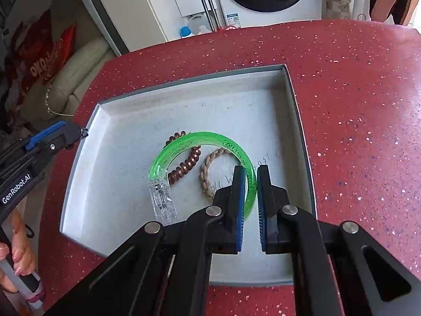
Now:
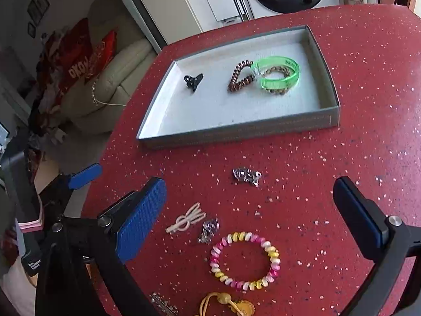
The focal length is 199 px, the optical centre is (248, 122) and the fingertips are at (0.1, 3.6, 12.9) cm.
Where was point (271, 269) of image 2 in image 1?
out of view
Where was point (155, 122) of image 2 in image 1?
[77, 213]
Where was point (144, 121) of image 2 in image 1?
[65, 204]
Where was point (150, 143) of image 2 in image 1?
[75, 242]
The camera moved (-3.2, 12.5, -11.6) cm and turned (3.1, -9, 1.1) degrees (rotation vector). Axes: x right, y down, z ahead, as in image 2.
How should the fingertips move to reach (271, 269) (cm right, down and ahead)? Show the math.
In image 1: out of view, so can't triangulate
Estimated depth ≈ 14.8 cm
Right of the camera ≈ 2.1 cm
Down from the camera ≈ 13.7 cm
From the fingertips = (right, down, depth) − fingertips = (2.1, 13.7, 14.8) − (0.1, 3.6, 12.9) = (2.0, 10.1, 1.9) cm
If I closed now, would that point be between the fingertips? no
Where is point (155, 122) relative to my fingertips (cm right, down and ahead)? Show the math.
In image 1: (77, 213)
Lens distortion: too large to triangulate
Estimated depth ≈ 32.6 cm
Right of the camera ≈ -16.5 cm
Down from the camera ≈ 0.0 cm
From the fingertips = (right, down, depth) − fingertips = (-16.5, 0.0, 32.6) − (0.1, 3.6, 12.9) = (-16.6, -3.6, 19.7) cm
If I closed now, would that point be between the fingertips? no
